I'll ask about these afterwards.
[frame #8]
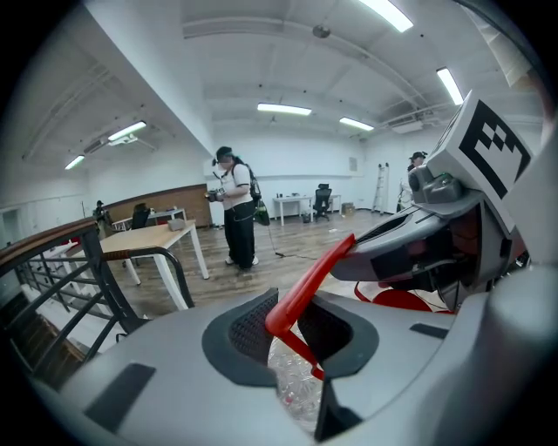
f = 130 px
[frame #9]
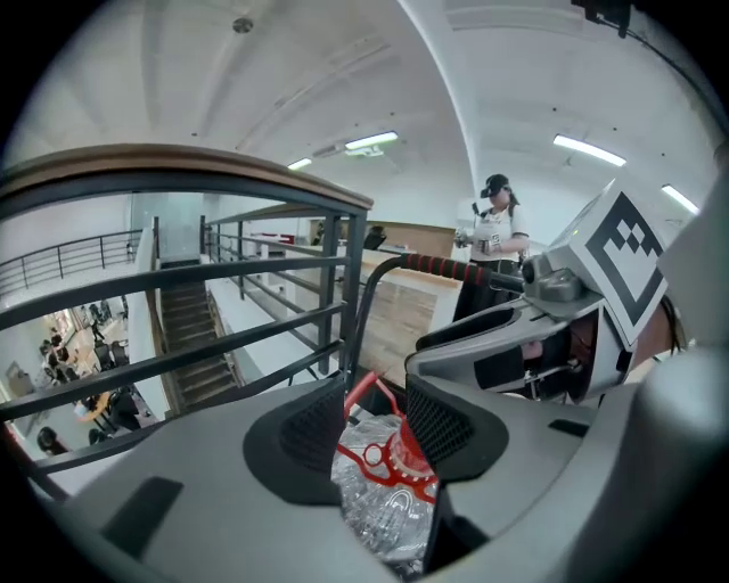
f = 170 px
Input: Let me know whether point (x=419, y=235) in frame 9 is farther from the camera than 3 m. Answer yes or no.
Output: Yes
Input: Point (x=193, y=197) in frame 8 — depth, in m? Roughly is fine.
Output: 3.7 m
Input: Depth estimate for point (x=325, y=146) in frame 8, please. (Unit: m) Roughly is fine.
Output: 4.3 m
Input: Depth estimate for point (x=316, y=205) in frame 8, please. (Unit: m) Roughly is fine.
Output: 3.8 m
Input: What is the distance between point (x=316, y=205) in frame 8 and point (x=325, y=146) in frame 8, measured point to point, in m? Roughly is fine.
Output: 2.3 m
